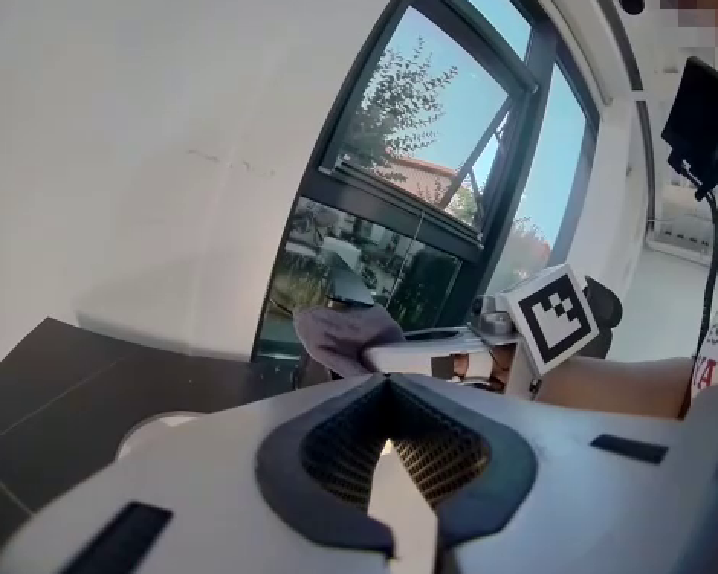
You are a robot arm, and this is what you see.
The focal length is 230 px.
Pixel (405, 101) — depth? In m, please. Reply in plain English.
The picture puts pixel (405, 101) at a depth of 0.593 metres.

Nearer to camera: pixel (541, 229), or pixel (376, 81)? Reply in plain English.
Of pixel (541, 229) and pixel (376, 81), the camera is closer to pixel (376, 81).

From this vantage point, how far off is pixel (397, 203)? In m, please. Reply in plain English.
As far as I can tell, pixel (397, 203) is 0.665 metres from the camera.

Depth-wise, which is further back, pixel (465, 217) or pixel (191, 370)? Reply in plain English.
Checking pixel (465, 217) against pixel (191, 370), the farther from the camera turns out to be pixel (465, 217).

